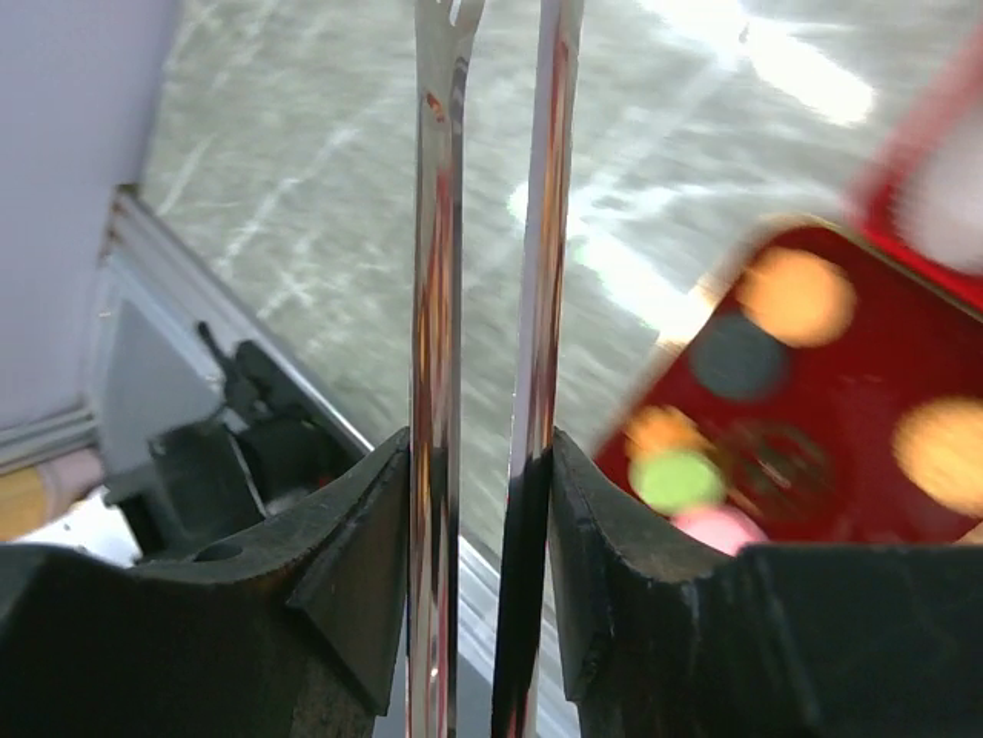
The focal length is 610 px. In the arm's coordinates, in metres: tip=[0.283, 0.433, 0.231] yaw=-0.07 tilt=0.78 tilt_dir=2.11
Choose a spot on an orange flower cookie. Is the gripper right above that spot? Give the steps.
Orange flower cookie: at (661, 429)
Where the gripper would land: (688, 311)
Offset right in the image ~ -0.007 m
Offset up in the image ~ -0.066 m
Image right, in the arm's axes = (cos(yaw), sin(yaw)) = (cos(-0.07), sin(-0.07)) = (0.998, -0.070)
Image up, in the arm's axes = (-sin(yaw), cos(yaw)) = (0.070, 0.998)
Move = offset right * image right + offset up * image up = -0.007 * (0.998, -0.070) + (-0.066) * (0.070, 0.998) = (-0.012, -0.065) m
New position = tip + move = (0.283, 0.433) + (-0.012, -0.065) = (0.271, 0.368) m
Distance to move = sqrt((-0.012)**2 + (-0.065)**2) = 0.066 m
Lined up (within 0.02 m)? 0.066 >= 0.02, so no
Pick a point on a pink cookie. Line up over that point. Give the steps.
Pink cookie: at (725, 529)
Where the gripper would land: (688, 311)
Offset right in the image ~ 0.033 m
Offset up in the image ~ -0.115 m
Image right, in the arm's axes = (cos(yaw), sin(yaw)) = (cos(-0.07), sin(-0.07)) = (0.998, -0.070)
Image up, in the arm's axes = (-sin(yaw), cos(yaw)) = (0.070, 0.998)
Move = offset right * image right + offset up * image up = 0.033 * (0.998, -0.070) + (-0.115) * (0.070, 0.998) = (0.025, -0.117) m
New position = tip + move = (0.283, 0.433) + (0.025, -0.117) = (0.308, 0.316) m
Distance to move = sqrt(0.025**2 + (-0.117)**2) = 0.120 m
Lined up to begin with (within 0.02 m)? 0.120 >= 0.02, so no
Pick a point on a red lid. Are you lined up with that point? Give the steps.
Red lid: at (954, 96)
Where the gripper would land: (688, 311)
Offset right in the image ~ 0.102 m
Offset up in the image ~ 0.099 m
Image right, in the arm's axes = (cos(yaw), sin(yaw)) = (cos(-0.07), sin(-0.07)) = (0.998, -0.070)
Image up, in the arm's axes = (-sin(yaw), cos(yaw)) = (0.070, 0.998)
Move = offset right * image right + offset up * image up = 0.102 * (0.998, -0.070) + 0.099 * (0.070, 0.998) = (0.109, 0.092) m
New position = tip + move = (0.283, 0.433) + (0.109, 0.092) = (0.392, 0.525) m
Distance to move = sqrt(0.109**2 + 0.092**2) = 0.143 m
Lined up (within 0.02 m)? 0.143 >= 0.02, so no
